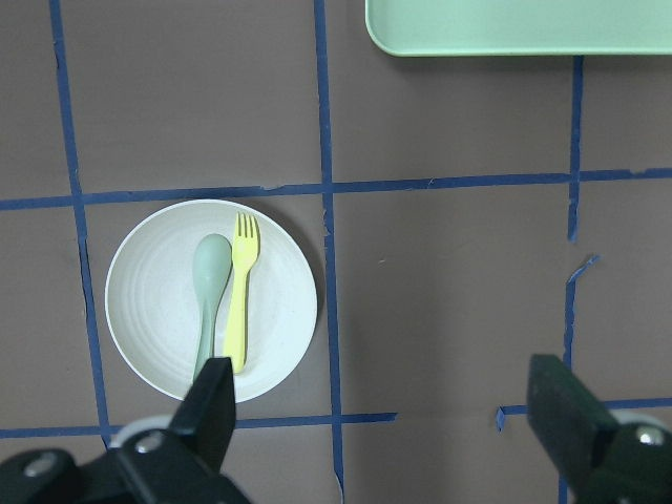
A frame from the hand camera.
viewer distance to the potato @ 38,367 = Not in this picture
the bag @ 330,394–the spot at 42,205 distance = No bag in view
